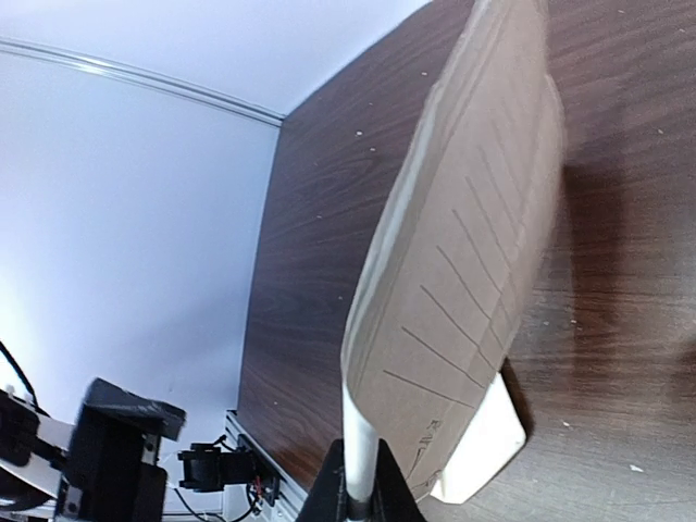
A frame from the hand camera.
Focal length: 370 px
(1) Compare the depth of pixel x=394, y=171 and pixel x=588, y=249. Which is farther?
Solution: pixel x=394, y=171
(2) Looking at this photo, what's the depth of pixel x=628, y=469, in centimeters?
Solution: 16.1
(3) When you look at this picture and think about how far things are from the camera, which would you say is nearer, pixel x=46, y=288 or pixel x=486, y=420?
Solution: pixel x=486, y=420
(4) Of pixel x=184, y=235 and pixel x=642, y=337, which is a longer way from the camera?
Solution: pixel x=184, y=235
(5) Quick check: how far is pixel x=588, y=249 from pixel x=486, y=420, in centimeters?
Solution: 15.2
